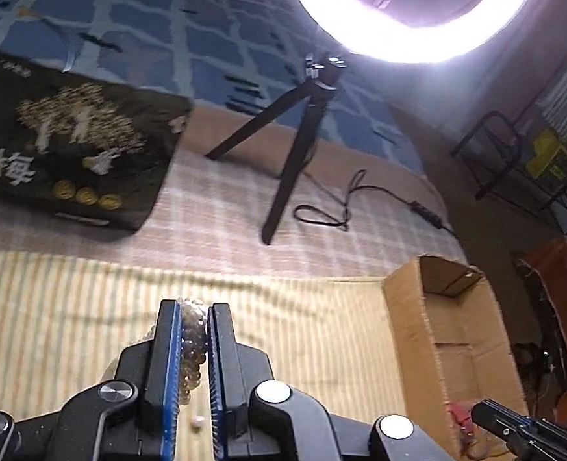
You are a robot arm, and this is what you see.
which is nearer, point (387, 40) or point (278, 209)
Point (387, 40)

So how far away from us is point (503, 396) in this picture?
Around 44.0 cm

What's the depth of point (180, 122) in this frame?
Around 27.3 cm

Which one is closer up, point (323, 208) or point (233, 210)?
Point (233, 210)

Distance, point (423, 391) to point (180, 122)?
Around 34.4 cm

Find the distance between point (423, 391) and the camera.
Around 37.4 cm

